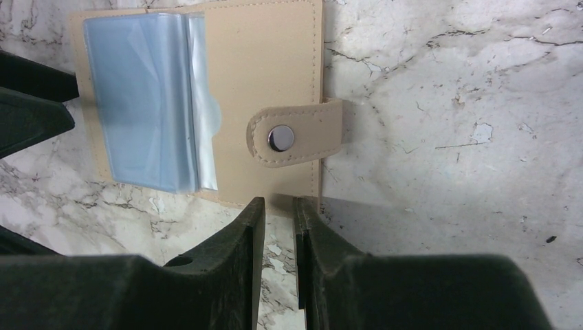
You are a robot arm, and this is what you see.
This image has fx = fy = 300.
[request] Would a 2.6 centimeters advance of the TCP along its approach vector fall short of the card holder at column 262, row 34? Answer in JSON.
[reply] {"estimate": true}
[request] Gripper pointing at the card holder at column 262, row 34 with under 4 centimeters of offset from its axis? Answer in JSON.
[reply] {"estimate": false}
